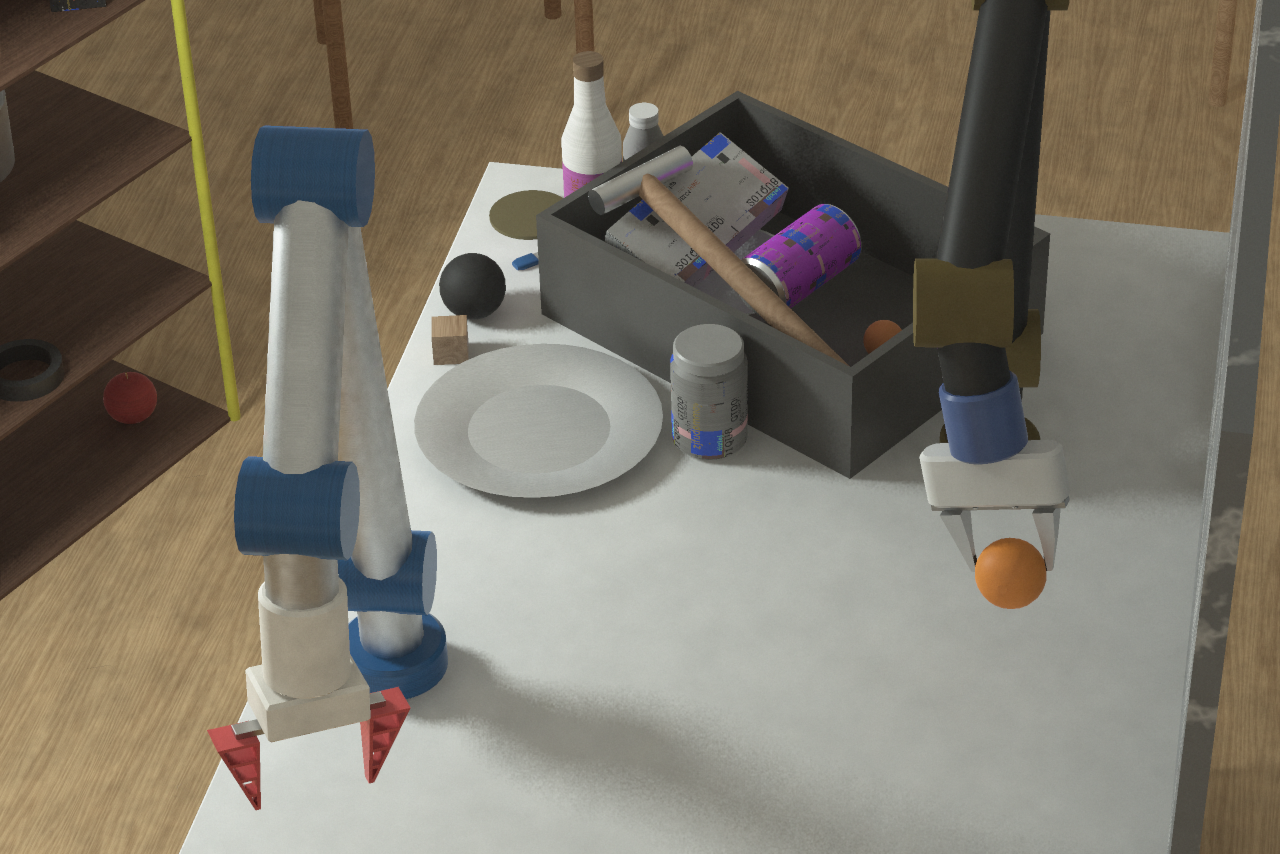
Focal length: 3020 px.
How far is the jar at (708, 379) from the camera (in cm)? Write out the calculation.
True size ≈ 12.7 cm
Opposite edges: (707, 324), (710, 459)
Size in pixels = √((710 − 707)² + (459 − 324)²) = 135 px
Depth = focal length × true size ÷ size in pixels = 3020 × 12.7 ÷ 135 = 284.1 cm
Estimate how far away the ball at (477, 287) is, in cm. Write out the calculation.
True size ≈ 6.5 cm
Opposite edges: (441, 275), (503, 296)
Size in pixels = √((503 − 441)² + (296 − 275)²) = 65 px
Depth = focal length × true size ÷ size in pixels = 3020 × 6.5 ÷ 65 = 302.0 cm
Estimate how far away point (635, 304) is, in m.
2.919
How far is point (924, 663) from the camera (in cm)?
261.9
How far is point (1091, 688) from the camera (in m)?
2.589
